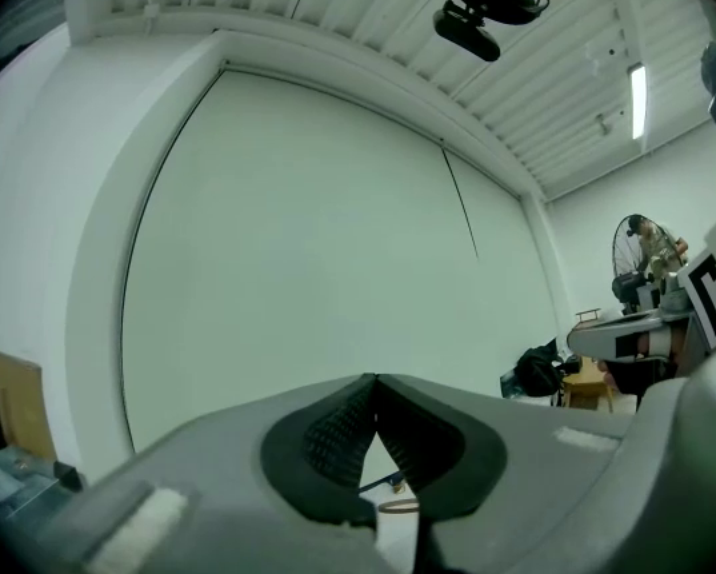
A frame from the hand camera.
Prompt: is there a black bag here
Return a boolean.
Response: true

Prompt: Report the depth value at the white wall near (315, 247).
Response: That's 73.5 centimetres.

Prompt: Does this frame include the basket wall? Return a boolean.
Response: false

